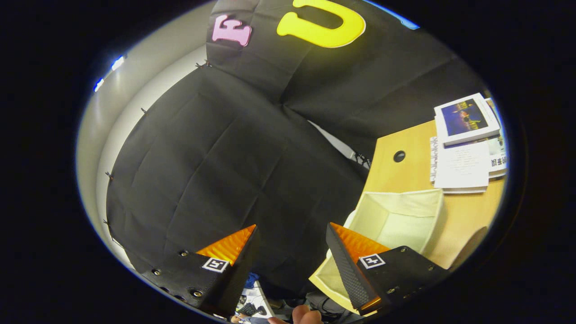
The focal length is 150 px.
[request] Given point x=264, y=153 and the storage box at x=395, y=220, return the one farther from the camera.
[reply] point x=264, y=153
[request] I'd like the distance from the camera to point x=299, y=253. In centimetres, please. Number only.
[reply] 71.7
[request] For my depth test, please say which of point x=201, y=98 and point x=294, y=83 is the farther object.
[reply] point x=201, y=98
[request] I need to know which is nearer the camera, point x=301, y=85 or point x=239, y=145.
[reply] point x=301, y=85
[request] Depth of point x=385, y=182 from the viewer in centimetres? Number only.
[reply] 45.7
